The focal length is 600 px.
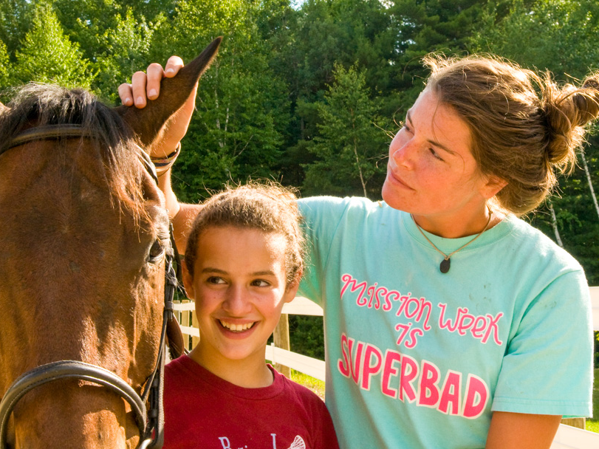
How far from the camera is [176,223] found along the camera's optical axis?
240 centimetres

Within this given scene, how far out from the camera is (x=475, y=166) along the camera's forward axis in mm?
2008

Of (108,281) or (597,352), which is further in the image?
(597,352)

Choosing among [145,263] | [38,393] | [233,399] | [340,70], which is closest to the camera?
[38,393]

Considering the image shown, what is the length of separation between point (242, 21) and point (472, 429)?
32.6 m

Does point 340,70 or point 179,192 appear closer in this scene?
point 179,192

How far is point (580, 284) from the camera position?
183 centimetres

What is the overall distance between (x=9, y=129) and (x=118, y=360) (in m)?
0.74

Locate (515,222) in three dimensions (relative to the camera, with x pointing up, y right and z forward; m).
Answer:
(0.01, 0.74, 2.04)

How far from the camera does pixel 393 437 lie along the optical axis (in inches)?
76.3

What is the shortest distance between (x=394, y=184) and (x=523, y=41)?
92.8 feet

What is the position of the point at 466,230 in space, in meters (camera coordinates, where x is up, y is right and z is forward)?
(-0.02, 0.59, 2.10)

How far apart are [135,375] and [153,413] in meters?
0.11

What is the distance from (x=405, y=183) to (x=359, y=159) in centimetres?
2639

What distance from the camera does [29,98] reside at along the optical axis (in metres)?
1.79

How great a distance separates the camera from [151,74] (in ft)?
6.62

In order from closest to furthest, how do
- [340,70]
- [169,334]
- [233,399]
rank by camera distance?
[233,399] → [169,334] → [340,70]

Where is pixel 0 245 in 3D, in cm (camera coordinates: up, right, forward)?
(-5, -71, 146)

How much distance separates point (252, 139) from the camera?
30.9m

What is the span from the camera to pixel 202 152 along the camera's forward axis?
2916 centimetres

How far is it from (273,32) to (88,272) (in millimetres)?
41655

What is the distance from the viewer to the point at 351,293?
83.3 inches

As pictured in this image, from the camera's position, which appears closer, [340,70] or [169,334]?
[169,334]
